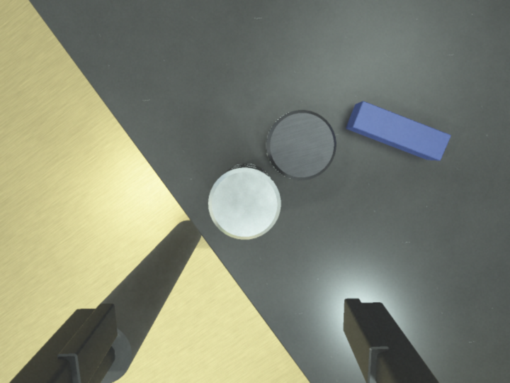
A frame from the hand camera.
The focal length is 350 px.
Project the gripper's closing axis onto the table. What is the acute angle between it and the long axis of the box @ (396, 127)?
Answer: 21°.
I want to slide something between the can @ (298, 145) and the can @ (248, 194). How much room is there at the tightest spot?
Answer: 0.011 metres.
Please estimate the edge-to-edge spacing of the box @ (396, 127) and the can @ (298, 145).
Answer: 0.023 metres.
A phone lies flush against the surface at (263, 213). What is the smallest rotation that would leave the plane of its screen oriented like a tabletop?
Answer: 0°.
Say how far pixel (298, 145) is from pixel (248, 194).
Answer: 0.108 metres.
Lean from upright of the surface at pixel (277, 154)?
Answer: 90°.
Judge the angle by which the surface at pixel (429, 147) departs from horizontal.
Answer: 0°.
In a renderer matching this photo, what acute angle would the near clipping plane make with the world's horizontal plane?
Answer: 7°.
